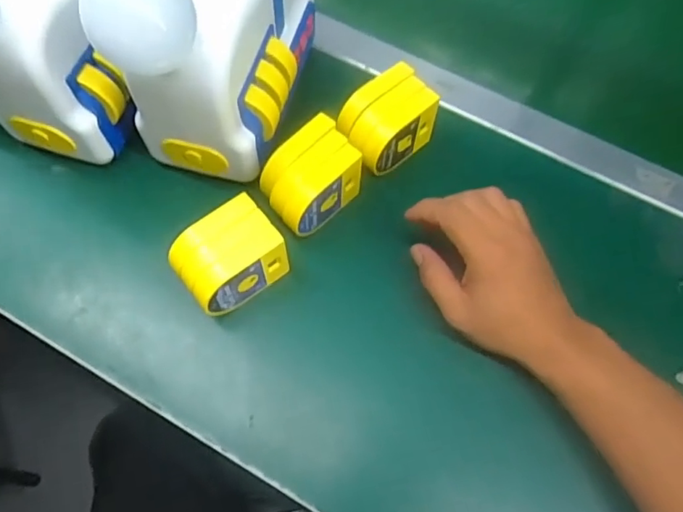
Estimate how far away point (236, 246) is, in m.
0.366
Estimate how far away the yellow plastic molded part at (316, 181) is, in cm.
42.7
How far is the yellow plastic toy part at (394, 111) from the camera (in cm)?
44.9
